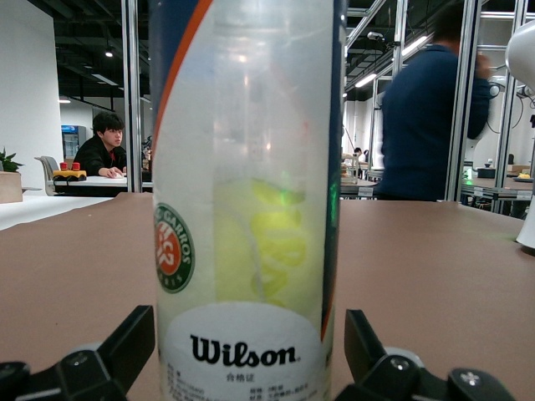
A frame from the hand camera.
Prompt: The ball @ x=272, y=246: how wide?
1: 4 cm
2: 6 cm
Response: 1

Prompt: Tell me the distance from the viewpoint to the tube @ x=247, y=167.
1: 5 cm
2: 3 cm
3: 10 cm
4: 18 cm
Response: 3

